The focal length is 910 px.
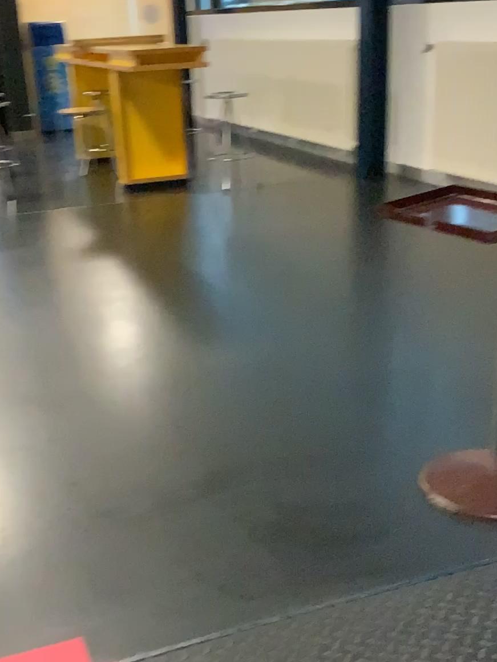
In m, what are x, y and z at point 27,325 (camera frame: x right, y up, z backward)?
(-0.85, 0.02, -3.53)

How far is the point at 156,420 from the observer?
2.63 m

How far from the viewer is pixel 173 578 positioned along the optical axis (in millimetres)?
1876

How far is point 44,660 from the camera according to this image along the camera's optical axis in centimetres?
164

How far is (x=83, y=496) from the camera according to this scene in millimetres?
2217

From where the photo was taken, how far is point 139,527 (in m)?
2.07

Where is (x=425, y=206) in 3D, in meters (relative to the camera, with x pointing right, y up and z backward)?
(0.40, 0.28, -2.06)

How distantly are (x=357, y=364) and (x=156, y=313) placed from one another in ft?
3.16

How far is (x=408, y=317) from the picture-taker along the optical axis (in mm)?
3430

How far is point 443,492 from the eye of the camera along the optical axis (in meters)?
2.13

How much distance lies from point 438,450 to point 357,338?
2.98 ft

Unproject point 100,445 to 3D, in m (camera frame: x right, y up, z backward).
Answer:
(-0.41, -0.32, -2.49)

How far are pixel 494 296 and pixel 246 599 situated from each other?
86.3 inches

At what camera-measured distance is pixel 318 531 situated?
2028 mm

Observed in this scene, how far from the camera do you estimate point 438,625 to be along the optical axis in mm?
1695
